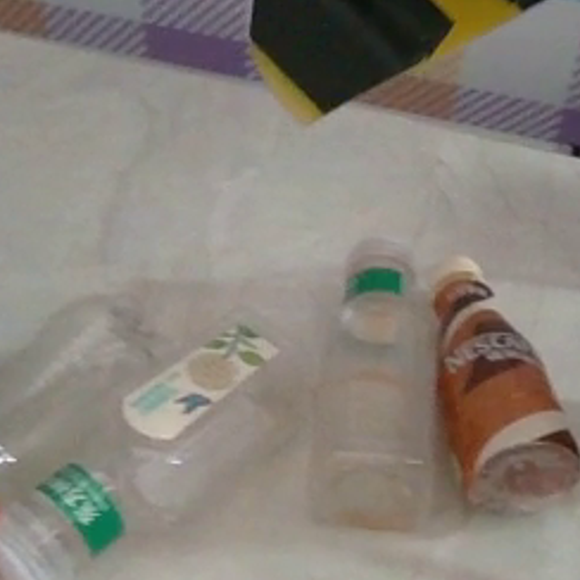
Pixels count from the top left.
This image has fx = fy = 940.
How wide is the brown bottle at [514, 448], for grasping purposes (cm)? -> 5.2
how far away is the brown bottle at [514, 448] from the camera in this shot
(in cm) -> 42.0
